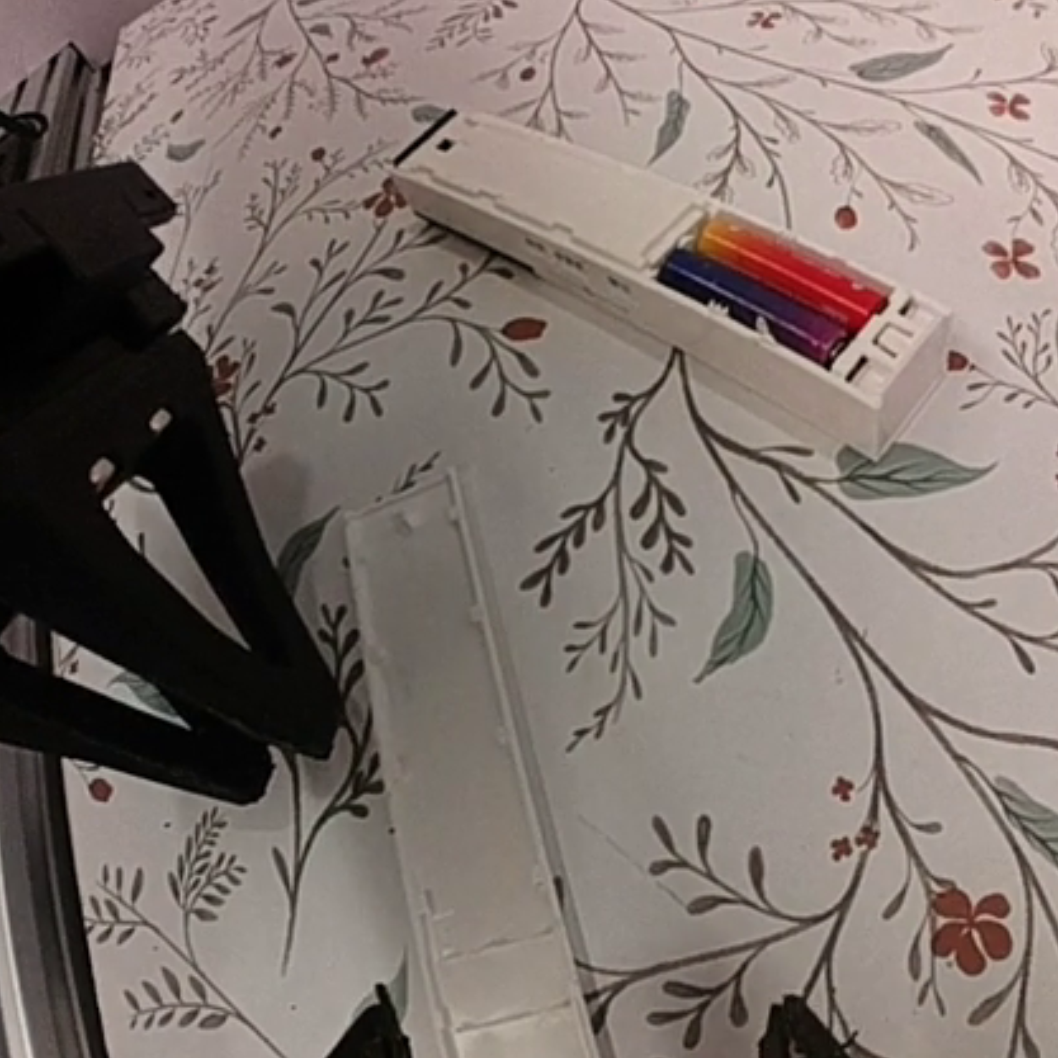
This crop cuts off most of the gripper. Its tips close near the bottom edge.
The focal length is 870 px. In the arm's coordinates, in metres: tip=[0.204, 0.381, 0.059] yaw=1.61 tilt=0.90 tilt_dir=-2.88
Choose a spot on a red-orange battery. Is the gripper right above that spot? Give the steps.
Red-orange battery: at (744, 247)
Spot straight below the gripper: (661, 1011)
Gap right in the picture ≈ 0.032 m
Gap up in the picture ≈ 0.143 m
Picture right, in the arm's axes = (cos(yaw), sin(yaw)) = (cos(1.61), sin(1.61)) = (-0.039, 0.999)
Picture up, in the arm's axes = (-sin(yaw), cos(yaw)) = (-0.999, -0.039)
Move = gap right · picture right + gap up · picture up = 0.032 · (-0.039, 0.999) + 0.143 · (-0.999, -0.039) = (-0.144, 0.026) m
Goal = tip + move = (0.204, 0.381) + (-0.144, 0.026) = (0.060, 0.407) m
Distance to move = √((-0.144)² + 0.026²) = 0.146 m
Lined up (within 0.02 m)? 0.146 ≥ 0.02, so no
